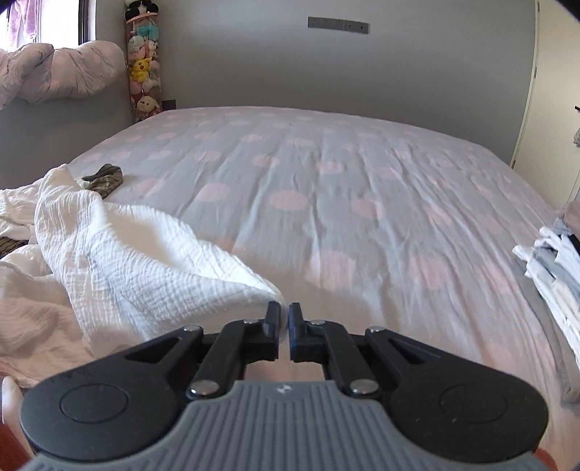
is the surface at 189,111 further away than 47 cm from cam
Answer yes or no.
yes
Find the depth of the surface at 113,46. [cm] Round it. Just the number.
122
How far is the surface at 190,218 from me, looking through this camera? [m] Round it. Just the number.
0.42
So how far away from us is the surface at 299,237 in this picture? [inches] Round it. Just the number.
16
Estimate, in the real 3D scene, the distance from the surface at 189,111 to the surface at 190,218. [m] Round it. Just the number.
0.96
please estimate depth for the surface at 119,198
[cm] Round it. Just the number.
47
